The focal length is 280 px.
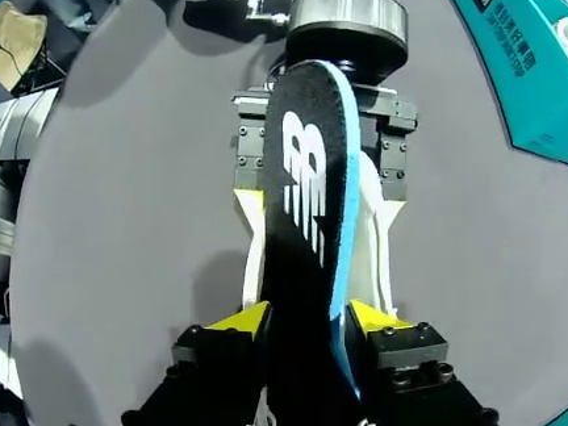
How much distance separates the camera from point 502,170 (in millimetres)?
253

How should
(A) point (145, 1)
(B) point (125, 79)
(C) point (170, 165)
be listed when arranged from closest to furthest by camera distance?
1. (C) point (170, 165)
2. (B) point (125, 79)
3. (A) point (145, 1)

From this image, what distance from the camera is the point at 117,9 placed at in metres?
0.31

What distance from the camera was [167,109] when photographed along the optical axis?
0.26 meters

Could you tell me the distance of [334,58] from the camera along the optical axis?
0.13 meters

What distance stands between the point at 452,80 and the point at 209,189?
1.058 feet

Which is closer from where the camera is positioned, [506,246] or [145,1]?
[506,246]

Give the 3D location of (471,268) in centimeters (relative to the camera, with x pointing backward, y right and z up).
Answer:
(-22.5, 18.2, -5.7)

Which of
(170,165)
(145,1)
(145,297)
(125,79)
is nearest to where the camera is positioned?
(145,297)

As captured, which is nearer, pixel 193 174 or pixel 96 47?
pixel 193 174

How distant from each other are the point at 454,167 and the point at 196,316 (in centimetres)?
28.7

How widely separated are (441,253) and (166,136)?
287 mm

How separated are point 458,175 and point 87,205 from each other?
1.260ft

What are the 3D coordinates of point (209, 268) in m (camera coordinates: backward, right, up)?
(-0.223, -0.062, -0.046)

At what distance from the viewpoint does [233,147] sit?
25.0cm

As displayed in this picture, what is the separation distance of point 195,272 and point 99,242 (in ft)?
0.35

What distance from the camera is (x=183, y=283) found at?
0.22 m

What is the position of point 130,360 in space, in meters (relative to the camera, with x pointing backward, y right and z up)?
(-0.200, -0.142, -0.134)

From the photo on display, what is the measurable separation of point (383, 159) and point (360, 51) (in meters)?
0.09

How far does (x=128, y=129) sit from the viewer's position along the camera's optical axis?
25.3 cm

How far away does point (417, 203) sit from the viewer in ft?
0.79

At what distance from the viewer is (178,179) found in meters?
0.24

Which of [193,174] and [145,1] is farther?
[145,1]
